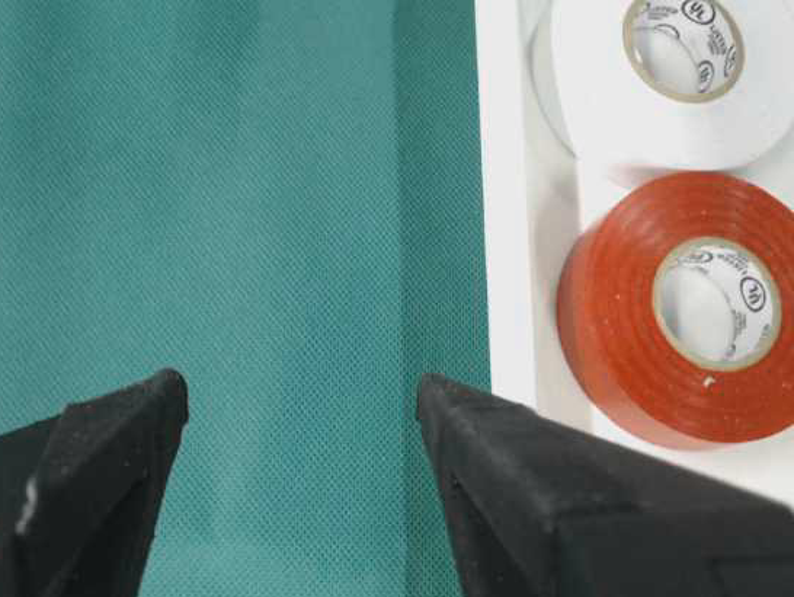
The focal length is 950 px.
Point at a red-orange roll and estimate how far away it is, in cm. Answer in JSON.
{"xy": [717, 226], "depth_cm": 25.3}
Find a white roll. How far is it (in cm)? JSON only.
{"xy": [659, 86], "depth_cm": 26.0}
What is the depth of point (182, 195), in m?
0.255
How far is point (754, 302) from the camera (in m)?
0.258
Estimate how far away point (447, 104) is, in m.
0.272
